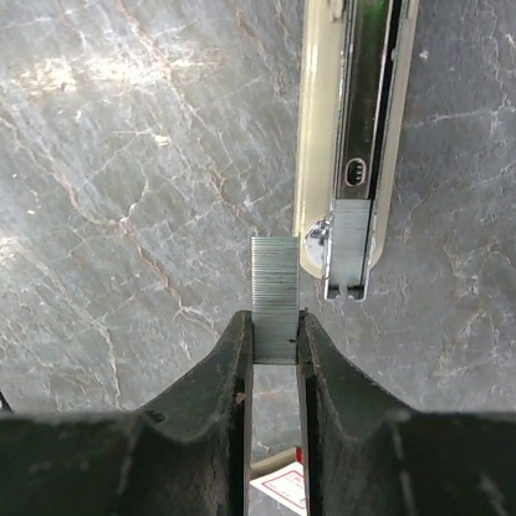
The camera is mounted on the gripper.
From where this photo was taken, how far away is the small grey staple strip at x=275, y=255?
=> That's 5 in.
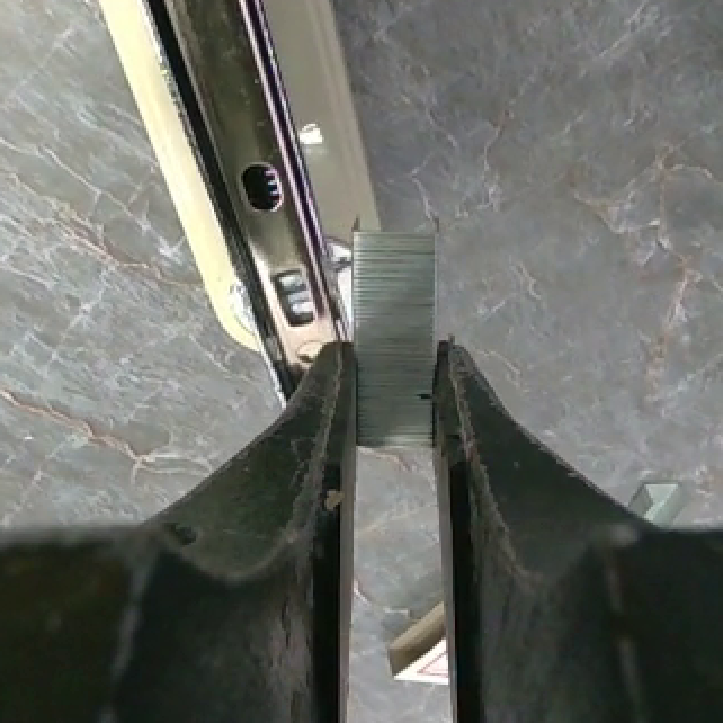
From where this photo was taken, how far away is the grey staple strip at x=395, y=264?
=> That's 5 in.
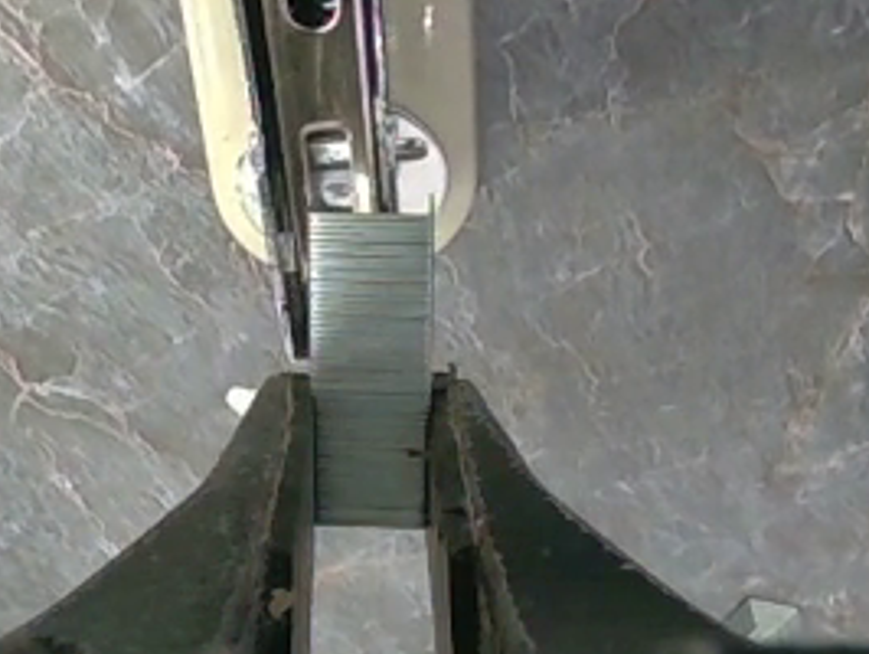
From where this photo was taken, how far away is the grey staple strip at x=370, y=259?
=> That's 5 in.
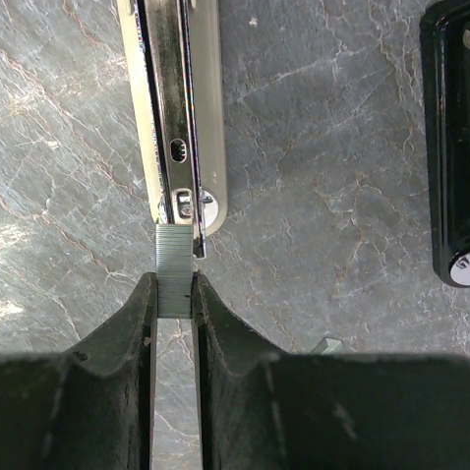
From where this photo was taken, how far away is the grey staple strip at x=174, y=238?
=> That's 5 in.
